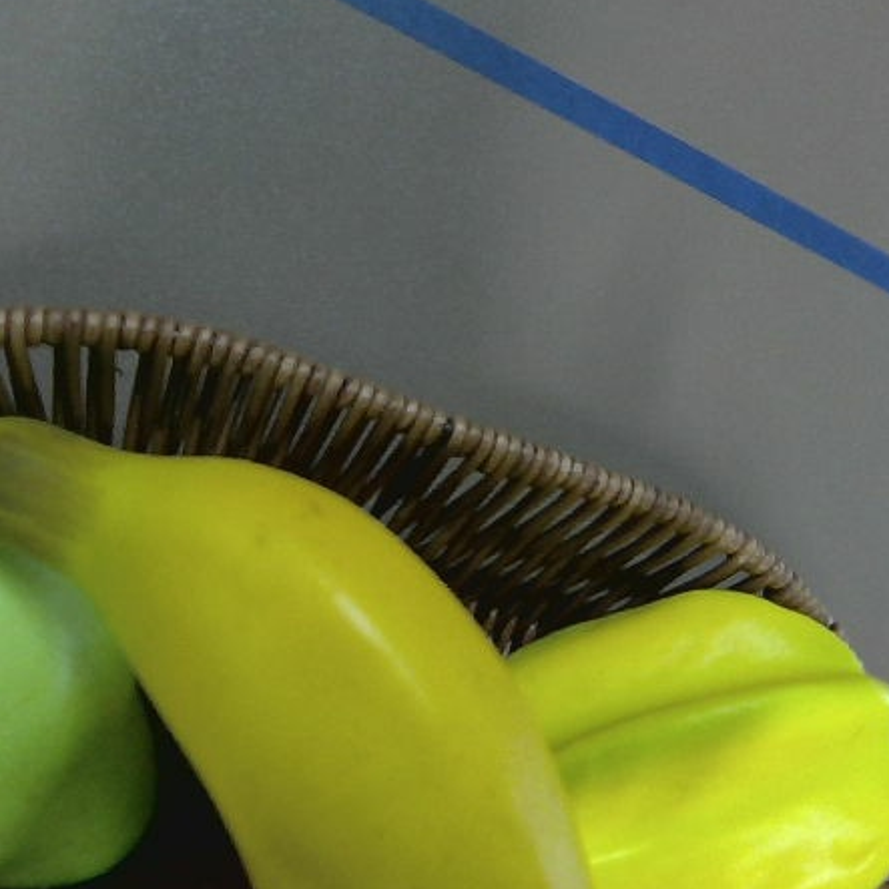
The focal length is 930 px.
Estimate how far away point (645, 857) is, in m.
0.17
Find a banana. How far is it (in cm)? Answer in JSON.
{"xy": [358, 731], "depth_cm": 9.8}
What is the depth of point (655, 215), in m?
0.24
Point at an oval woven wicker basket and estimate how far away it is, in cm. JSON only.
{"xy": [548, 540], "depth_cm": 20.7}
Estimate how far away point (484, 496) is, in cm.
19.8
